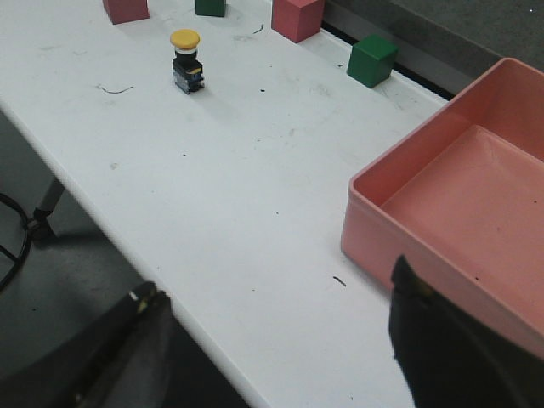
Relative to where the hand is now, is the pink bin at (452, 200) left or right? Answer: right
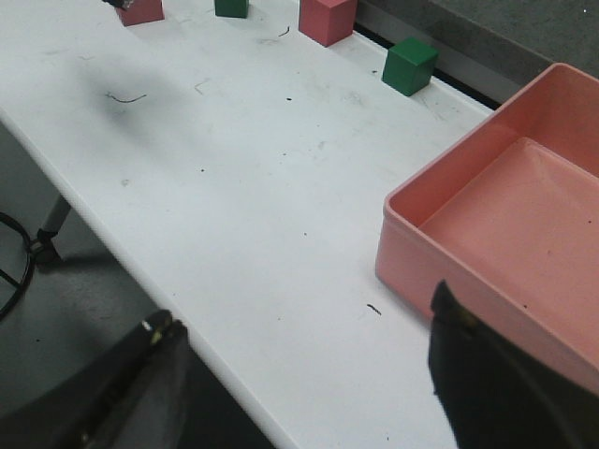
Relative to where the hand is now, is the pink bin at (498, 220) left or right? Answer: right
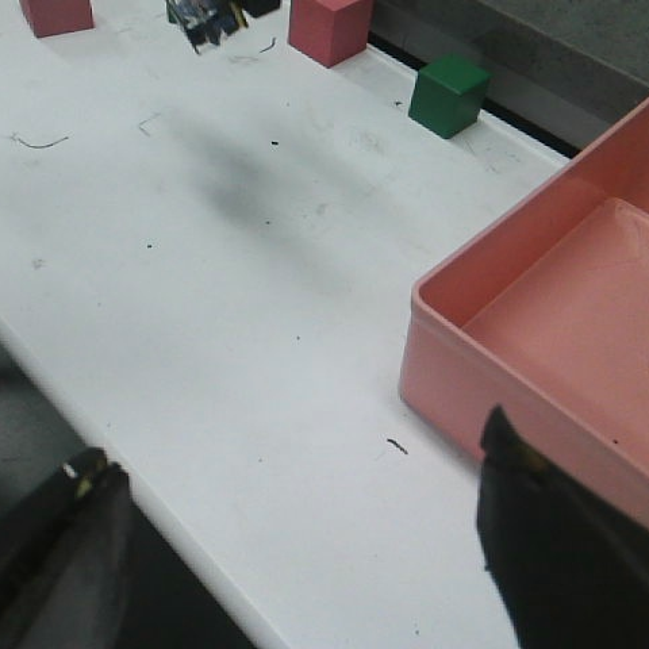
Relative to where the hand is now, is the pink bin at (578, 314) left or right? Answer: right
